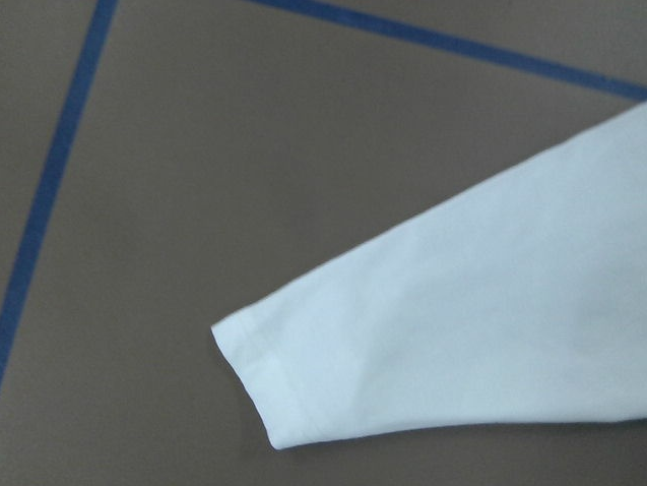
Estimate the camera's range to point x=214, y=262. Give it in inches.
8.7 in
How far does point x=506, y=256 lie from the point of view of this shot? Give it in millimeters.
228 mm
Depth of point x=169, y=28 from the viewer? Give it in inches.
8.8 in
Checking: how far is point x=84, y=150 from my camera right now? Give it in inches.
8.7 in
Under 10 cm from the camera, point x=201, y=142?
No
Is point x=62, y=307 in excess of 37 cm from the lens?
No
